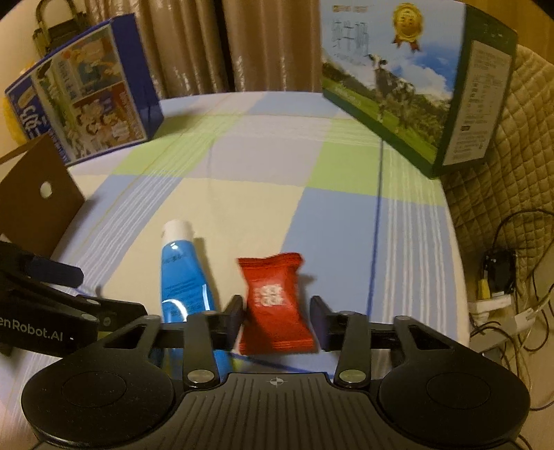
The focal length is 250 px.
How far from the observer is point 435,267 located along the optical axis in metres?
0.187

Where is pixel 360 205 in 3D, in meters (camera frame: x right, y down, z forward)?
(0.081, -0.033, 0.239)

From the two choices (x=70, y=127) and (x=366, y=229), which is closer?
(x=366, y=229)

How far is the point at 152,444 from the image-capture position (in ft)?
0.109

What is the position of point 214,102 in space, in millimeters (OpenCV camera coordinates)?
(-122, -270, 451)

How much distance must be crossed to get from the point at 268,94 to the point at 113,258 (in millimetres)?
405

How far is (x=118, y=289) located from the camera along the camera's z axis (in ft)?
0.660

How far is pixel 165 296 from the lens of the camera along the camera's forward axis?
18.2 centimetres

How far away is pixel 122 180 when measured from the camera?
12.28 inches

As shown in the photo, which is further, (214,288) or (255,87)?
(255,87)

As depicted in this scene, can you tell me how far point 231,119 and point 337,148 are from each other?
19.1 cm

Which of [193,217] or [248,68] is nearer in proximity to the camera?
[193,217]

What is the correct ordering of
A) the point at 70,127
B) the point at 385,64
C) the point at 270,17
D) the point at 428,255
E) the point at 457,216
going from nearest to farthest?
the point at 428,255
the point at 385,64
the point at 70,127
the point at 457,216
the point at 270,17

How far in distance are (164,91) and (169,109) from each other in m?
1.284

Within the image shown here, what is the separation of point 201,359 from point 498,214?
0.606 m

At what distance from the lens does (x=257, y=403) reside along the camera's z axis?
49mm

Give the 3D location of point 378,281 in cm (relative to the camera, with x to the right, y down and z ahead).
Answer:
(7.9, 3.2, 18.7)

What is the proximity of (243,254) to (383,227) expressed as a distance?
125mm

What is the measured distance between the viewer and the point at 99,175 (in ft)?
1.090

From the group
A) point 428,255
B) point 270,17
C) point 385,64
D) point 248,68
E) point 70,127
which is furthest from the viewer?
point 248,68

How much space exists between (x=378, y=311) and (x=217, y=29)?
1528mm

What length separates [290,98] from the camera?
42.9 centimetres

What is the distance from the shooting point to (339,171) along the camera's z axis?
0.900 feet
